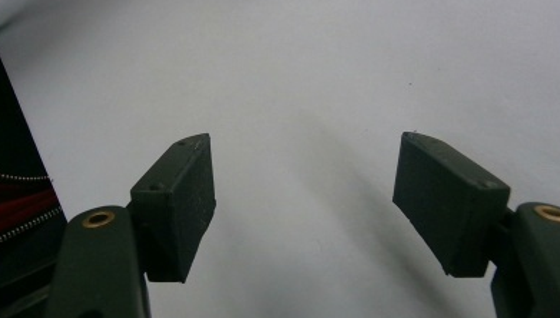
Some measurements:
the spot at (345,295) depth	12.5 centimeters
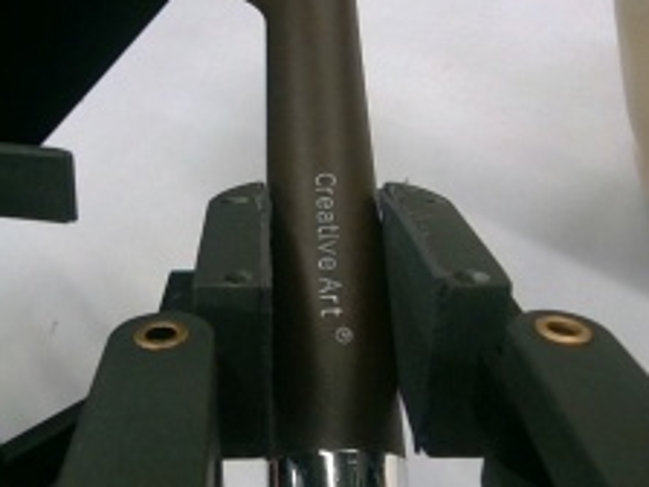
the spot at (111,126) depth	40.4 centimeters
